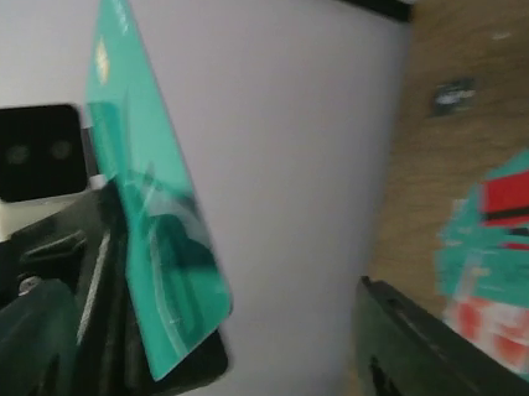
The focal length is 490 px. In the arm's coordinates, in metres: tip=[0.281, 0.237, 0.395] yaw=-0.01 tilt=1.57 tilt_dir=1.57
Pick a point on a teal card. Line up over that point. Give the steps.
Teal card: pixel (180, 292)
Where the gripper would land: (214, 309)
Gap right in the picture ≈ -0.003 m
Gap up in the picture ≈ 0.004 m
Picture right, in the arm's axes = (cos(yaw), sin(yaw)) = (cos(-0.01), sin(-0.01)) = (1.000, -0.010)
Picture up, in the arm's axes = (-sin(yaw), cos(yaw)) = (0.010, 1.000)
Move = gap right · picture right + gap up · picture up = -0.003 · (1.000, -0.010) + 0.004 · (0.010, 1.000) = (-0.003, 0.004) m
Target = tip + move = (0.281, 0.237) + (-0.003, 0.004) = (0.278, 0.241) m
Distance to move = √((-0.003)² + 0.004²) = 0.005 m
Lined up already (within 0.02 m)? 0.005 < 0.02, so yes
